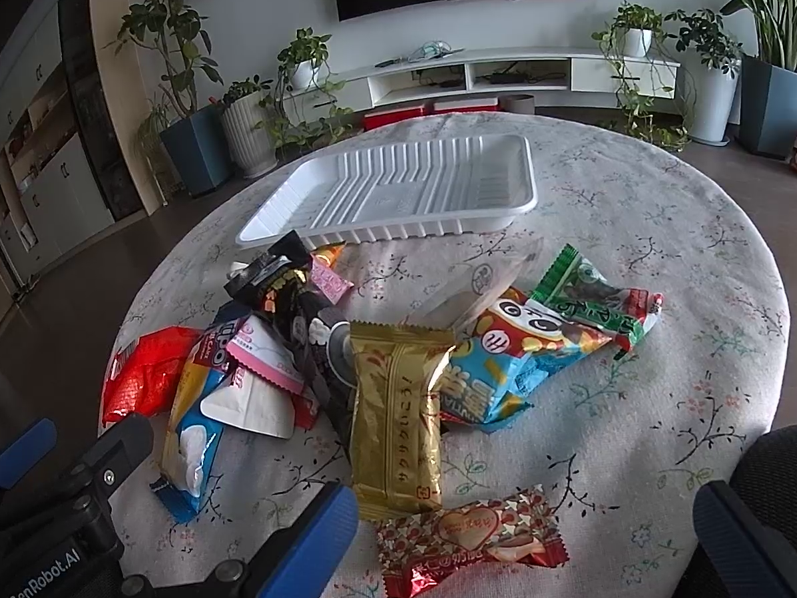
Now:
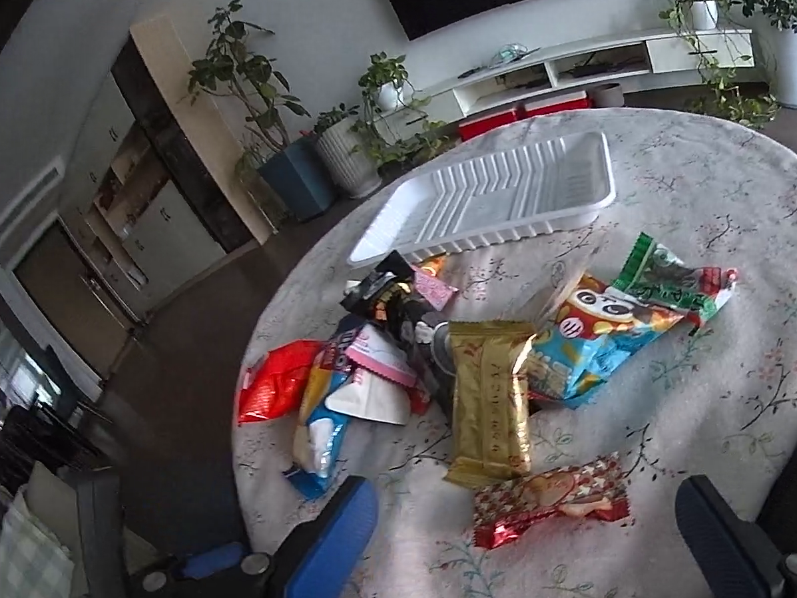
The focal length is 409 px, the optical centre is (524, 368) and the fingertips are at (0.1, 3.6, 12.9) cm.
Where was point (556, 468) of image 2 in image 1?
[473, 503]
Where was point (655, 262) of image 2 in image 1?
[579, 277]
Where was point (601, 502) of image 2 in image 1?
[533, 544]
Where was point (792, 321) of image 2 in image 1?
[720, 355]
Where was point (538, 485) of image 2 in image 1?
[454, 523]
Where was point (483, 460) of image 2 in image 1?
[387, 490]
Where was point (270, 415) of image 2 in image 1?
[137, 415]
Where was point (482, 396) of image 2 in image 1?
[388, 414]
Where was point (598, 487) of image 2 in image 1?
[525, 525]
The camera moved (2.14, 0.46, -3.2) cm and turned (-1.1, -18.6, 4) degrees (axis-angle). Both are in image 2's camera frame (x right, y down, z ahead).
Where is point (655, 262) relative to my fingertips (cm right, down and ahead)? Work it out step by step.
Match in image 1: (579, 277)
Lens distortion: too large to triangulate
Depth by eye ≈ 27.2 cm
Right of the camera ≈ 9.3 cm
Down from the camera ≈ -7.5 cm
Offset = (right, down, depth) - fingertips = (9.3, -7.5, 27.2) - (0.1, 3.6, 12.9) = (9.2, -11.1, 14.3) cm
Between the fingers? no
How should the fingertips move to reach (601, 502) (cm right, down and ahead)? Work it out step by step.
Match in image 1: (533, 544)
Lens distortion: small
With the camera's turn undone = (533, 544) rotated by (1.1, 18.6, -4) degrees = (684, 540)
Shift in x = 684 - 601 = 83 px
Pixels from centre = 684 - 524 = 160 px
Depth = (focal length * move right - pixels from centre * move ahead) / shift = (409 * 2.14 - 160 * (-3.2)) / 83 = (875.26 - (-512)) / 83 = 1387.26 / 83 = 16.7 cm
Right of the camera ≈ 3.3 cm
Down from the camera ≈ 5.7 cm
Offset = (right, down, depth) - fingertips = (3.3, 5.7, 16.7) - (0.1, 3.6, 12.9) = (3.2, 2.1, 3.8) cm
Between the fingers? no
